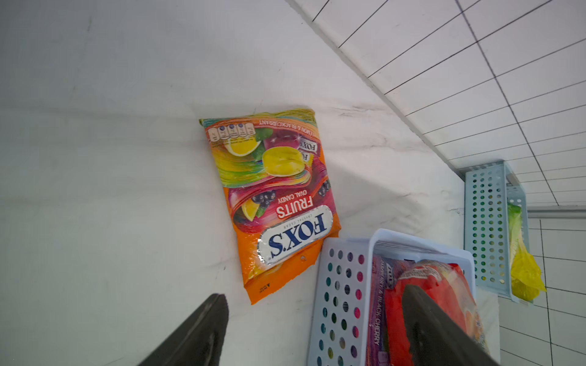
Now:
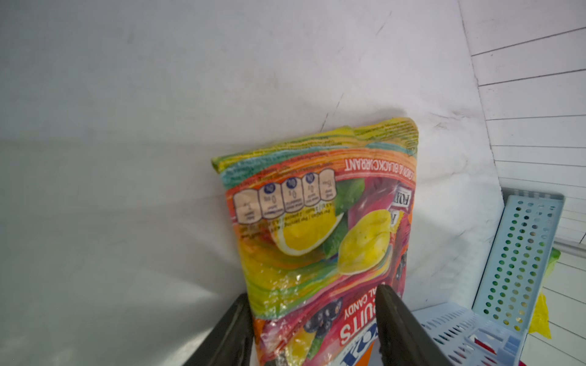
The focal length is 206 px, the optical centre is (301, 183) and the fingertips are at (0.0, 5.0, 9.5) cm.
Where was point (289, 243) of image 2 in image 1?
[234, 150]
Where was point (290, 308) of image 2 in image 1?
[241, 184]
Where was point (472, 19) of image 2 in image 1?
[356, 56]
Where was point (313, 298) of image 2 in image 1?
[254, 183]
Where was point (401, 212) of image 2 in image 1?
[311, 154]
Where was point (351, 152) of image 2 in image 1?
[260, 117]
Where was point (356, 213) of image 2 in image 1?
[269, 143]
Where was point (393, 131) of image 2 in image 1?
[295, 113]
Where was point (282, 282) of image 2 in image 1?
[233, 168]
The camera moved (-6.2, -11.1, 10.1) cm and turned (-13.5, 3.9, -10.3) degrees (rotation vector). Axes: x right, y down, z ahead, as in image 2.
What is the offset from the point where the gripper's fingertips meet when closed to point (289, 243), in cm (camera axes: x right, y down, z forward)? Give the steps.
In image 1: (234, 150)
Lens distortion: small
With the camera's turn undone = (234, 150) rotated by (13.5, -3.9, 10.3) degrees = (225, 81)
Shift in y = 81 − 243 = -162 px
Pixels from centre = 81 − 183 = -102 px
Depth = (focal length × move down − pixels from centre × move ahead) / shift = (206 × (-11.1) − (-102) × 10.1) / (-162) = (-2286.6 − (-1030.2)) / (-162) = -1256.4 / (-162) = 7.8 cm
Right of the camera ≈ -0.4 cm
Down from the camera ≈ 2.1 cm
Offset = (right, down, depth) − fingertips = (-0.4, 2.1, 7.8) − (0.0, 5.0, 9.5) = (-0.4, -2.9, -1.7) cm
If I closed now, would that point be between the fingertips? no
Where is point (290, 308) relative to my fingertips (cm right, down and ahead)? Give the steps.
In image 1: (241, 184)
Lens distortion: small
With the camera's turn undone = (241, 184) rotated by (13.5, -3.9, 10.3) degrees = (228, 121)
Shift in y = 121 − 308 = -187 px
Pixels from centre = 121 − 183 = -62 px
Depth = (focal length × move down − pixels from centre × move ahead) / shift = (206 × (-11.1) − (-62) × 10.1) / (-187) = (-2286.6 − (-626.2)) / (-187) = -1660.4 / (-187) = 8.9 cm
Right of the camera ≈ -0.5 cm
Down from the camera ≈ 5.1 cm
Offset = (right, down, depth) − fingertips = (-0.5, 5.1, 8.9) − (0.0, 5.0, 9.5) = (-0.5, 0.1, -0.6) cm
If I closed now, would that point be between the fingertips? yes
